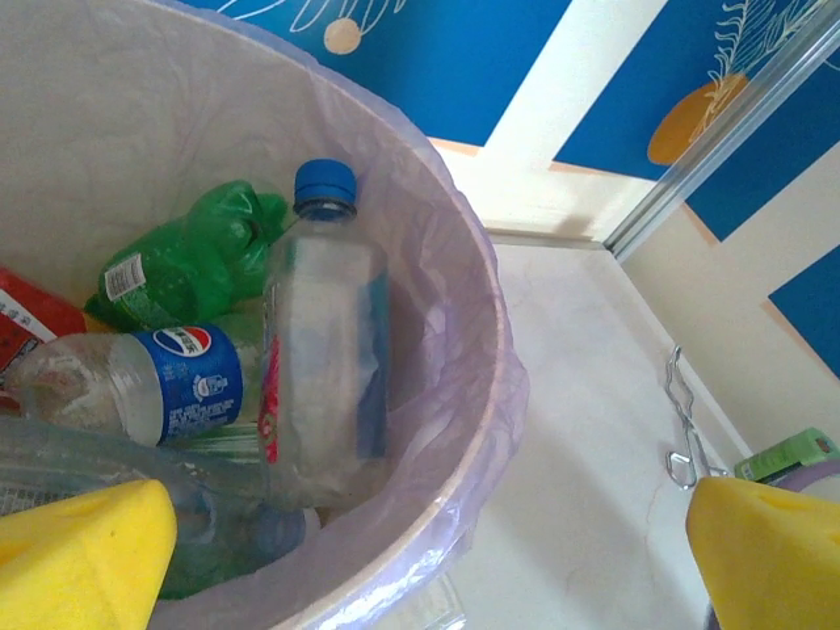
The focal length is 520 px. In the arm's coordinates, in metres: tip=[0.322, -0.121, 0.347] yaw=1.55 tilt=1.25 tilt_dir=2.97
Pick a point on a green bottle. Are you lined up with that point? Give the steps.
Green bottle: pixel (200, 263)
Going straight down, the gripper lands at: (350, 579)
Error right in the picture ≈ -0.072 m
Error up in the picture ≈ 0.164 m
Picture right, in the arm's axes = (cos(yaw), sin(yaw)) = (cos(1.55), sin(1.55)) = (0.021, 1.000)
Picture up, in the arm's axes = (-sin(yaw), cos(yaw)) = (-1.000, 0.021)
Move = error right * picture right + error up * picture up = -0.072 * (0.021, 1.000) + 0.164 * (-1.000, 0.021) = (-0.166, -0.069) m
Goal = tip + move = (0.322, -0.121) + (-0.166, -0.069) = (0.156, -0.190) m
Distance to move = sqrt((-0.166)^2 + (-0.069)^2) = 0.180 m
Lined up (within 0.02 m)? 0.180 >= 0.02, so no
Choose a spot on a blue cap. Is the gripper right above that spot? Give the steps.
Blue cap: pixel (322, 177)
Going straight down, the gripper lands at: (350, 579)
Error right in the picture ≈ -0.028 m
Error up in the picture ≈ 0.181 m
Picture right, in the arm's axes = (cos(yaw), sin(yaw)) = (cos(1.55), sin(1.55)) = (0.021, 1.000)
Picture up, in the arm's axes = (-sin(yaw), cos(yaw)) = (-1.000, 0.021)
Move = error right * picture right + error up * picture up = -0.028 * (0.021, 1.000) + 0.181 * (-1.000, 0.021) = (-0.182, -0.024) m
Goal = tip + move = (0.322, -0.121) + (-0.182, -0.024) = (0.140, -0.145) m
Distance to move = sqrt((-0.182)^2 + (-0.024)^2) = 0.184 m
Lined up (within 0.02 m)? 0.184 >= 0.02, so no
